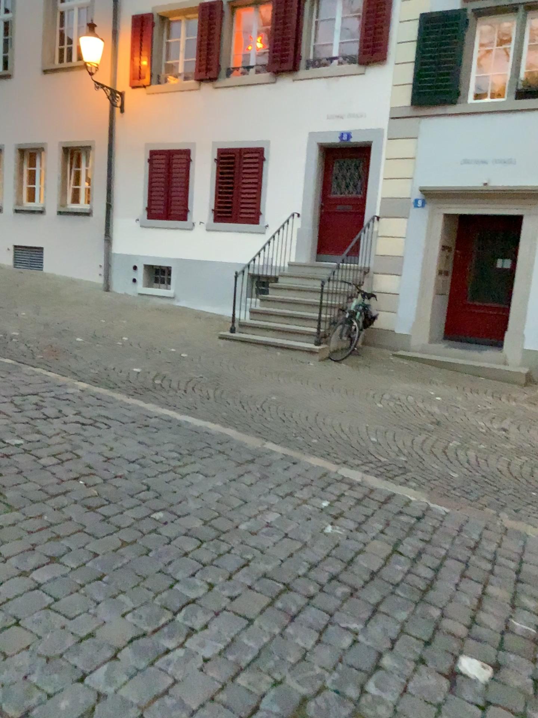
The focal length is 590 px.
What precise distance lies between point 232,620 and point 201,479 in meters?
1.50

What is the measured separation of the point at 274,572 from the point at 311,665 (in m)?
0.65

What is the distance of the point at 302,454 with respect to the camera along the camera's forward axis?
15.2 ft

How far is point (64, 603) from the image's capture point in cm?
223

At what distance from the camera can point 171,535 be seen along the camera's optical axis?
2.91 meters

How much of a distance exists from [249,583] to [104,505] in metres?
0.98

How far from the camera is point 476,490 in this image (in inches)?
175

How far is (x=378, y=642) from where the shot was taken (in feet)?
7.50

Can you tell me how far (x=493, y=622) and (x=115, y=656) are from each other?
1.63 metres

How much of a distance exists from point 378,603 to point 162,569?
0.95 m

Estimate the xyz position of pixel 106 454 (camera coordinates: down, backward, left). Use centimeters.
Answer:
(68, -389, 106)

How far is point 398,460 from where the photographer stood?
15.9 ft

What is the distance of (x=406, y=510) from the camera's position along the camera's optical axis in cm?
382

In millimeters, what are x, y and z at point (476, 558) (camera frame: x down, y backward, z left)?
(1137, -3268, -1146)

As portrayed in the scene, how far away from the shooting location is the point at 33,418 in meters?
4.37

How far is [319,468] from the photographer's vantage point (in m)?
4.36

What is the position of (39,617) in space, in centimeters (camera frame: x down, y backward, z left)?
(95, -212, 82)
